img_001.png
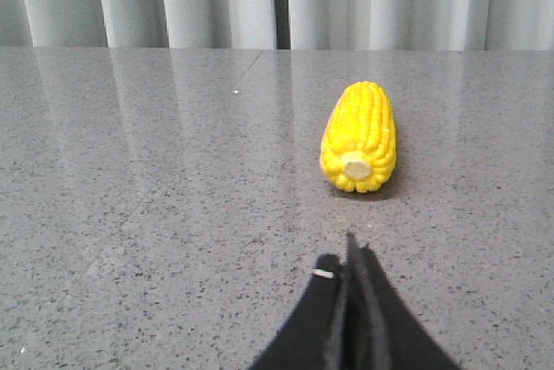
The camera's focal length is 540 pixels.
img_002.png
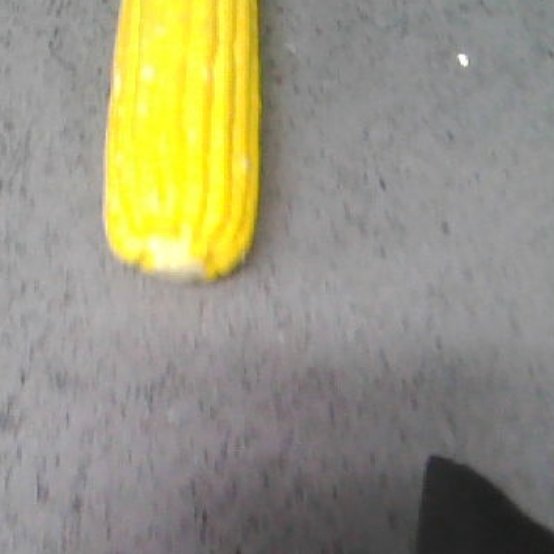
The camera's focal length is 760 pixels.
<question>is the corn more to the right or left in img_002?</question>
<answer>Left</answer>
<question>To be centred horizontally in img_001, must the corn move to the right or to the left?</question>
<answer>Left</answer>
